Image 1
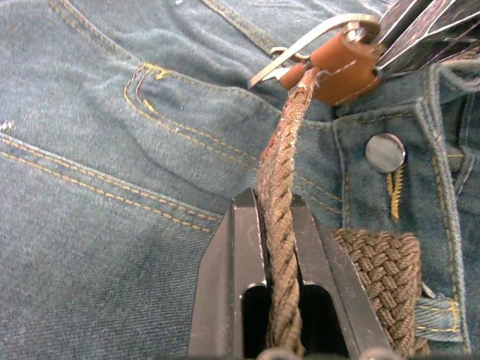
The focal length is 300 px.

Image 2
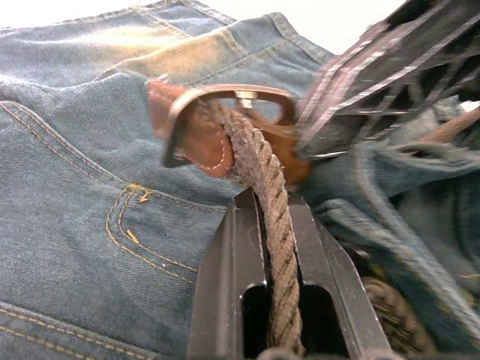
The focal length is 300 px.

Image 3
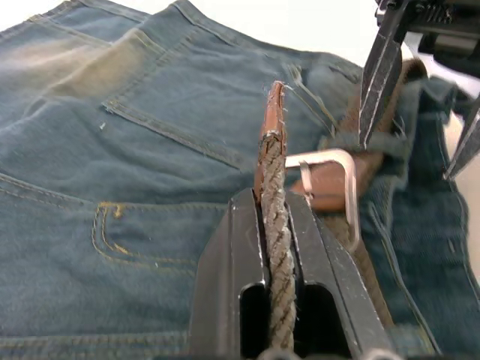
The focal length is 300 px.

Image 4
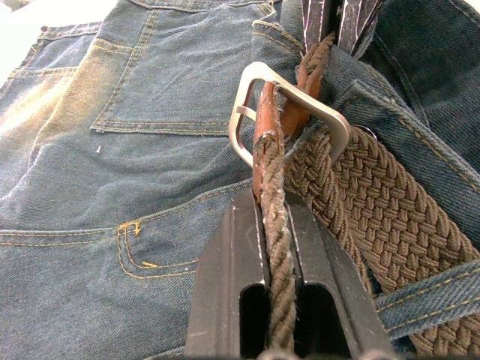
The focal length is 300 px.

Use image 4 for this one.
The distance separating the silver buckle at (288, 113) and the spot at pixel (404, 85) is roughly 9.0 centimeters.
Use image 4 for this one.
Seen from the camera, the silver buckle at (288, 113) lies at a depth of 9.5 centimeters.
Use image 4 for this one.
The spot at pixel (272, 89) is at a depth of 8.8 centimeters.
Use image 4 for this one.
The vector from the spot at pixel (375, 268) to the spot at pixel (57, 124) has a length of 26.7 centimeters.
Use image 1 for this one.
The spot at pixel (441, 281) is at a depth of 10.0 centimeters.
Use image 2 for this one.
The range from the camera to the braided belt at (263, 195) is 7.5 centimeters.
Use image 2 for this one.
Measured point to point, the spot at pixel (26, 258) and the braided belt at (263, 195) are 12.1 centimeters apart.
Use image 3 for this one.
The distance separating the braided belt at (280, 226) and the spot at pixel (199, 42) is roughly 30.9 centimeters.
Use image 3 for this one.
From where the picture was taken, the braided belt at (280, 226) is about 6.6 centimeters away.
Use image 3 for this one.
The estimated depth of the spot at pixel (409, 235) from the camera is 17.0 centimeters.
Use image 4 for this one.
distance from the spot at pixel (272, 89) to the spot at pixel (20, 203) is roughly 20.8 centimeters
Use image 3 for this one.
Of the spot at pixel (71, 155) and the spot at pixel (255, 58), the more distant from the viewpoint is the spot at pixel (255, 58).
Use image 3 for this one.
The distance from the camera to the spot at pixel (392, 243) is 16.8 centimeters.
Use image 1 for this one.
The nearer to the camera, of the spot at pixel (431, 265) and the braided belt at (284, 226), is the braided belt at (284, 226).
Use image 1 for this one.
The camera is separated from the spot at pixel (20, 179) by 12.6 centimeters.
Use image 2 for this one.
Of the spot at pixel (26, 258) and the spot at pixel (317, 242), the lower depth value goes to the spot at pixel (317, 242).
